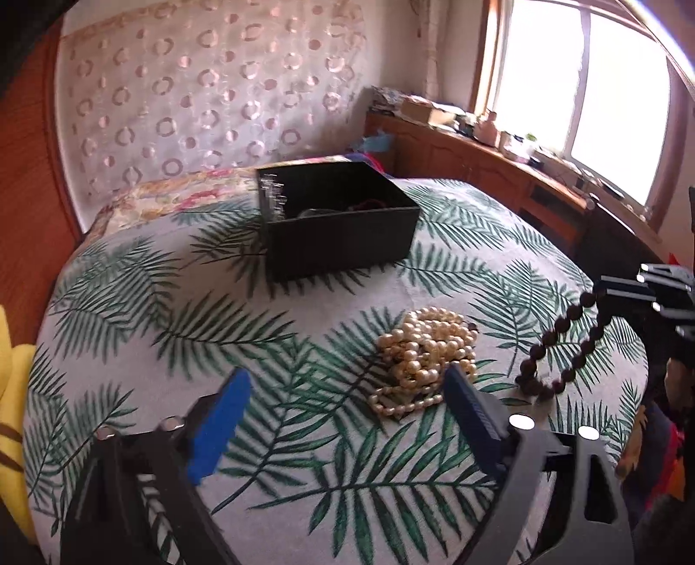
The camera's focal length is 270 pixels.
Estimate depth: pixel <236, 269>.
Answer:
8.8 inches
How far are pixel <478, 129> and pixel <441, 135> from each other?
Answer:
10.8 inches
How much is the distance from pixel <146, 414> to pixel <431, 258>?
Answer:
10.9 inches
So is pixel <431, 258> further from the camera than 5 inches, would you say? Yes or no?
Answer:
Yes
